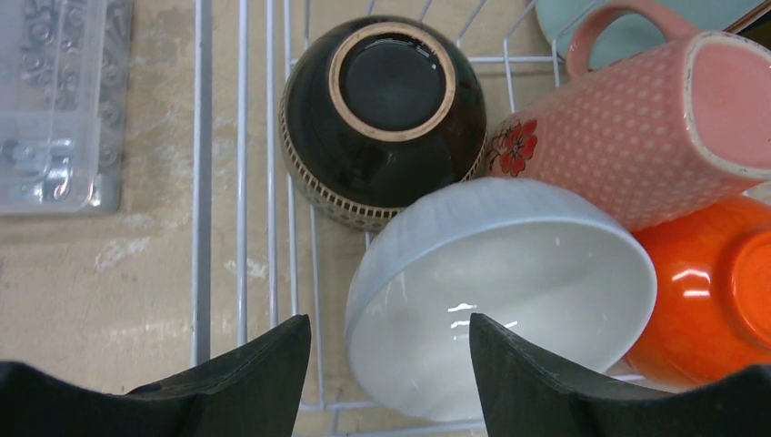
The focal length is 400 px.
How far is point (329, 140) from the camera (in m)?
0.166
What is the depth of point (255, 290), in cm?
23.2
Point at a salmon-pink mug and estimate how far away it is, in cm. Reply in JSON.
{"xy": [646, 137], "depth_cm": 13.4}
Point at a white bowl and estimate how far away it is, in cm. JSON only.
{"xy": [550, 270], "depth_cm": 15.5}
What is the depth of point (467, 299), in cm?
17.2
